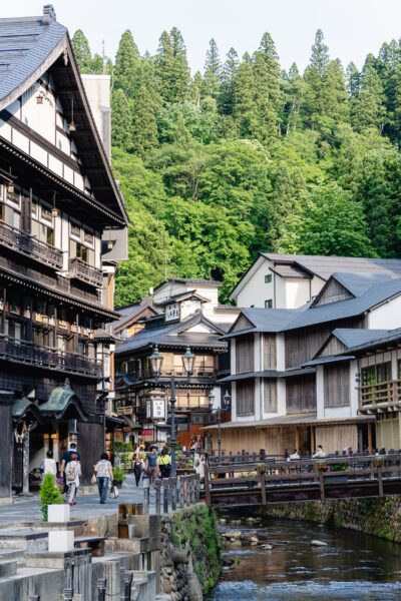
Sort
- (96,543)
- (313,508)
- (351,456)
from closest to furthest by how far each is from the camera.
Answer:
(96,543) < (351,456) < (313,508)

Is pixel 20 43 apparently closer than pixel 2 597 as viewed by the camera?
No

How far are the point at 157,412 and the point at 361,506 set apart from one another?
35.0 ft

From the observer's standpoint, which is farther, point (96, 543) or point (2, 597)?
point (96, 543)

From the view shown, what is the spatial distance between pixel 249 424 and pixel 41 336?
92.5 ft

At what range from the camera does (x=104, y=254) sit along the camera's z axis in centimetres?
5447

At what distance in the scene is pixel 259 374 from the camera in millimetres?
69562

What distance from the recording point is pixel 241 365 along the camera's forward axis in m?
72.7

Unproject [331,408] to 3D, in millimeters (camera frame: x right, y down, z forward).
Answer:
(7273, 5991, 60281)

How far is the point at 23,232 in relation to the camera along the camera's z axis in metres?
39.0

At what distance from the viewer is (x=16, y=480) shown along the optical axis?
39.5 m

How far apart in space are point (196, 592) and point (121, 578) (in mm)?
8418

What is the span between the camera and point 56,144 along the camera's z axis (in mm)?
43594

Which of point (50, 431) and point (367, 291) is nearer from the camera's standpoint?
point (50, 431)

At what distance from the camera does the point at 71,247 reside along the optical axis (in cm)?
4631

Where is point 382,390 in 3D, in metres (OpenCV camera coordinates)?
(8.67, 4.27, 51.66)

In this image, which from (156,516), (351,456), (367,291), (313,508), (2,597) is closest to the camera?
(2,597)

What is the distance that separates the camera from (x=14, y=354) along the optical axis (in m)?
38.0

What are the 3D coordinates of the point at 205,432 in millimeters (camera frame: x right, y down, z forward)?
(330, 9643, 79312)

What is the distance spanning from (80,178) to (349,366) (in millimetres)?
19722

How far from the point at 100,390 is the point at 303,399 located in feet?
63.4

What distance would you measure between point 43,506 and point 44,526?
2467mm

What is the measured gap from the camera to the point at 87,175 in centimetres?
4734
